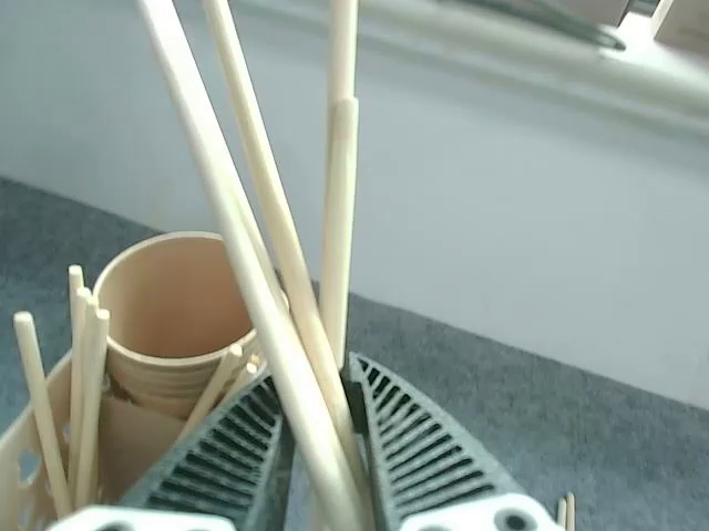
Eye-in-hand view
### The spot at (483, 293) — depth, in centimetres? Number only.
47.0

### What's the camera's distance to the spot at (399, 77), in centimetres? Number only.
37.1

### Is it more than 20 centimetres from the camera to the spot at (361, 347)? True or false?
True

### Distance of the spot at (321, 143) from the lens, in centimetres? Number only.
41.8

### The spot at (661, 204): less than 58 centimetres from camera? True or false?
True

